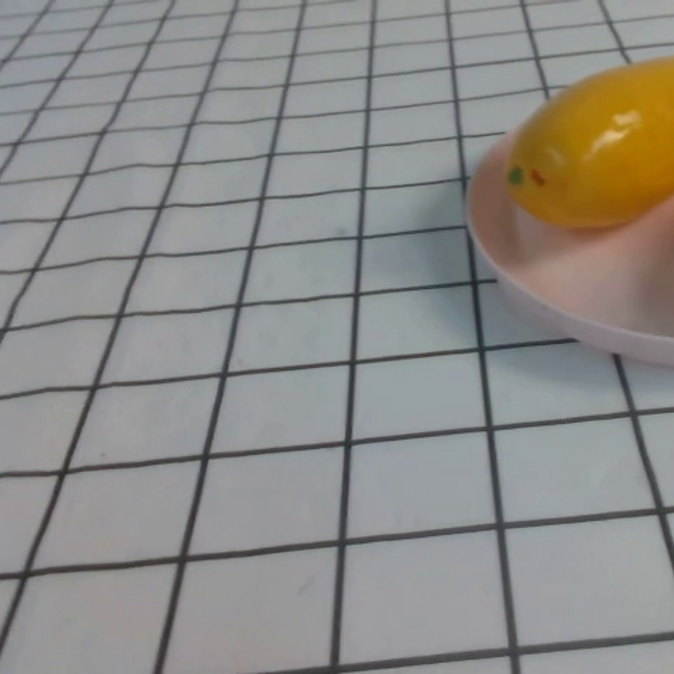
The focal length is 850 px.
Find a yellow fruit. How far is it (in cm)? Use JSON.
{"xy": [628, 134], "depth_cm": 31.3}
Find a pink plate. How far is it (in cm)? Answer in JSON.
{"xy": [628, 291], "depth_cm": 32.9}
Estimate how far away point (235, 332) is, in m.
0.339
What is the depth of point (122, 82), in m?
0.529
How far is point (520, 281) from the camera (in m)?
0.337
